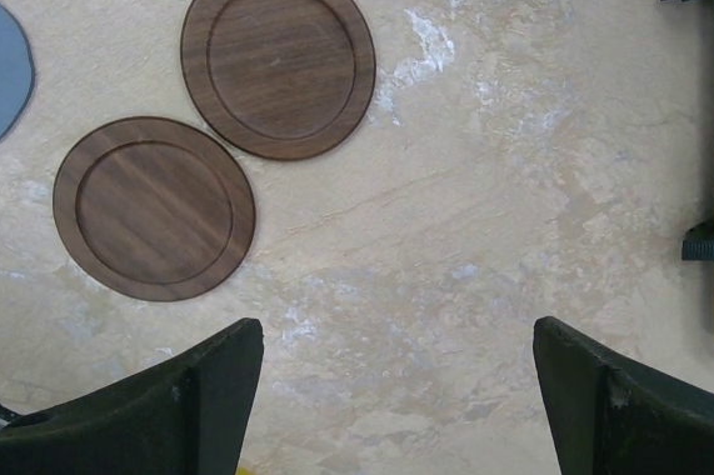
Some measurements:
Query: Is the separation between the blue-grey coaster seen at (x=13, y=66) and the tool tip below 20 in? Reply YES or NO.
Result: YES
